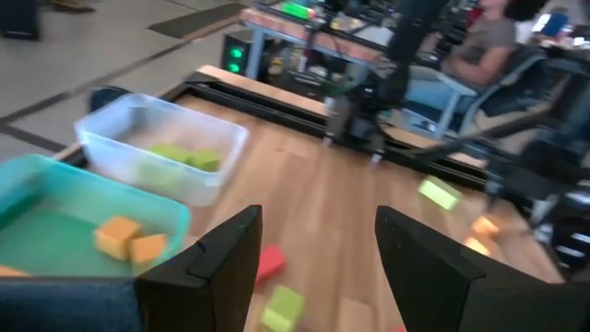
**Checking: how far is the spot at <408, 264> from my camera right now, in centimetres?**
8.3

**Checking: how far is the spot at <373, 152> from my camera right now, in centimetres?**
61.3

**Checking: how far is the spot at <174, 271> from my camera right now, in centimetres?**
6.0

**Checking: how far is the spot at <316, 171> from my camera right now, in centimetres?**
53.2

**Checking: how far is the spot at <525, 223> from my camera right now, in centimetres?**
58.2

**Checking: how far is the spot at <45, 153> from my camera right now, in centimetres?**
158.2

